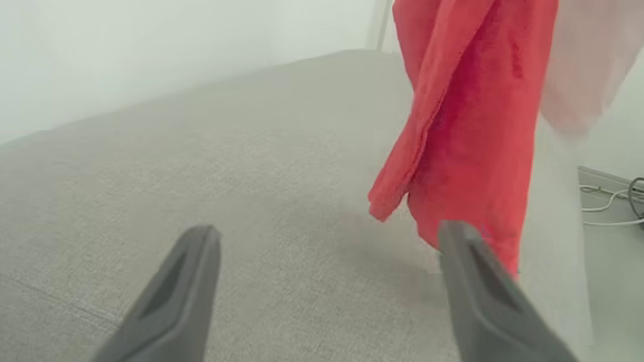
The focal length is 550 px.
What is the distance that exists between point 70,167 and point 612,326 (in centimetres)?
95.3

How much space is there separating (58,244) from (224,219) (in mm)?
113

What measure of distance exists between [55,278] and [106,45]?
0.507 metres

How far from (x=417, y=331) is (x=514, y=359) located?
0.262 metres

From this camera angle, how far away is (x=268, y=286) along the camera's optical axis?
35.5 centimetres

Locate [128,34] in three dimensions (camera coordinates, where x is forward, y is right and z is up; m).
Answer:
(0.805, -0.278, 0.212)

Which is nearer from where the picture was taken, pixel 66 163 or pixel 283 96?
pixel 66 163

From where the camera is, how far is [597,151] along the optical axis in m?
1.493

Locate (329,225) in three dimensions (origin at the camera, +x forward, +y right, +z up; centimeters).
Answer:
(41.9, 0.7, -3.4)

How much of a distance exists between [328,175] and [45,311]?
9.86 inches

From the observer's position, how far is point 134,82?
2.814 ft

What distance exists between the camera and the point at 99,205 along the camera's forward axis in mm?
412

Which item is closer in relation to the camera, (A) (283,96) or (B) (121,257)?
(B) (121,257)

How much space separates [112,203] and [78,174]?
0.057 metres

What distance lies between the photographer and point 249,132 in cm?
57.2

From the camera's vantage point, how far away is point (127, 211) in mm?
410

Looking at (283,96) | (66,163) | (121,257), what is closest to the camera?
(121,257)

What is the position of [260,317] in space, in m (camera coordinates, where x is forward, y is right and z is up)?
(0.333, -0.037, -0.083)

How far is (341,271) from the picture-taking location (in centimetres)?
37.2

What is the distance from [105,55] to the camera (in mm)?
782

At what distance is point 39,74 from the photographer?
0.692 m

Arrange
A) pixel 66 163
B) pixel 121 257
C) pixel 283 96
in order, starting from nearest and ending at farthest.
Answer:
1. pixel 121 257
2. pixel 66 163
3. pixel 283 96

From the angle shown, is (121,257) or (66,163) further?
(66,163)
